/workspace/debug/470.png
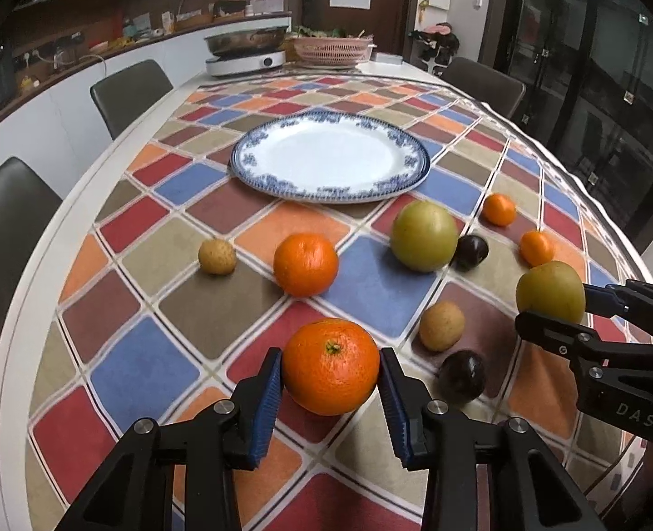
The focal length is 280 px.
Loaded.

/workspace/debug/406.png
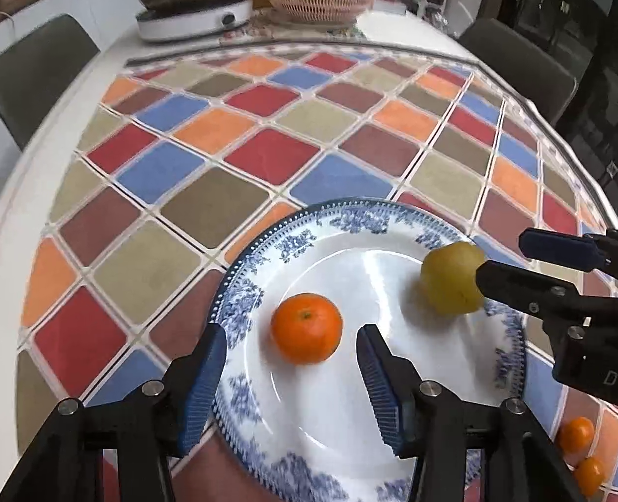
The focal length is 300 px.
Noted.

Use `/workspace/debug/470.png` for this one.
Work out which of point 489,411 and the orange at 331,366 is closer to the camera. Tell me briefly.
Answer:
That would be the orange at 331,366.
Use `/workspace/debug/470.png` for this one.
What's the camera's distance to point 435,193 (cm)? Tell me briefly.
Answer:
Around 25.8 centimetres.
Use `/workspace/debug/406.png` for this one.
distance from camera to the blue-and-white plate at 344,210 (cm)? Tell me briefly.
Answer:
22.1 centimetres.
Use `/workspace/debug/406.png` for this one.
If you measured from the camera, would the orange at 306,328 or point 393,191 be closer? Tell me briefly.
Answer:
The orange at 306,328 is closer to the camera.
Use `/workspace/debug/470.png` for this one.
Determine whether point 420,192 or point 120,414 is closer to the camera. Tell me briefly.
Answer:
The closer one is point 120,414.
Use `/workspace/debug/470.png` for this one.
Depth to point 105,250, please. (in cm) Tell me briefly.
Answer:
Estimated at 20.4 centimetres.
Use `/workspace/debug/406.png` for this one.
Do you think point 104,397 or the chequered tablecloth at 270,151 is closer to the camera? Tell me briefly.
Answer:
Point 104,397 is in front.
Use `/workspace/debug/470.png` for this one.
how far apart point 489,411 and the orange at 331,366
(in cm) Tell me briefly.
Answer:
About 11.2 centimetres apart.
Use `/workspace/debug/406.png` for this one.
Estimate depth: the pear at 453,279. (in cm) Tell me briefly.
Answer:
Looks like 16.6 centimetres.
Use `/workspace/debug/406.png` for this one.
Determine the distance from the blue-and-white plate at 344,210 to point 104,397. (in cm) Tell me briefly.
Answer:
Looks like 21.3 centimetres.
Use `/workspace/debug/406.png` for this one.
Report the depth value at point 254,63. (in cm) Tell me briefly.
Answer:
Looks like 37.6 centimetres.
